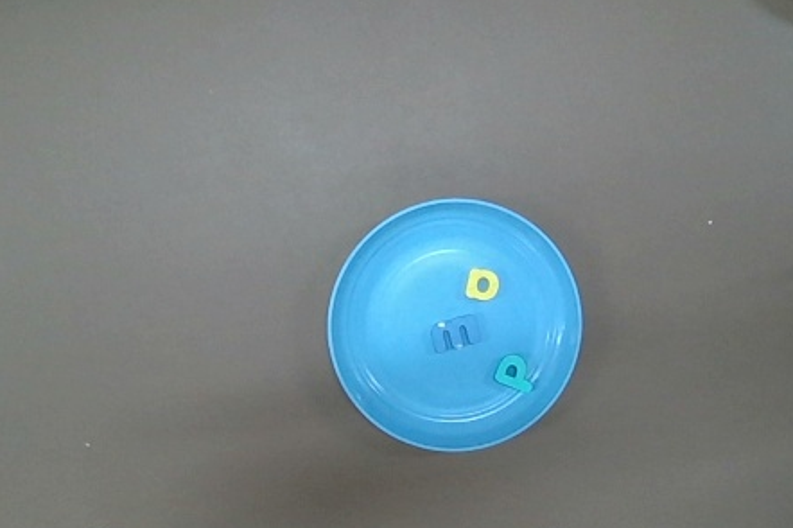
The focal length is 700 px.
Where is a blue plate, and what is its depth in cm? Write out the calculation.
Pixel: (454, 304)
Edge pixels: (329, 325), (580, 325)
Apparent size = 580 − 329 = 251 px
Actual size ≈ 19.6 cm
Distance from the camera = focal length × actual size ÷ apparent size = 700 × 19.6 ÷ 251 = 54.7 cm
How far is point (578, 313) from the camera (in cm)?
53.9
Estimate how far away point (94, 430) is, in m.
0.57
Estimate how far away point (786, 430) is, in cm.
57.5
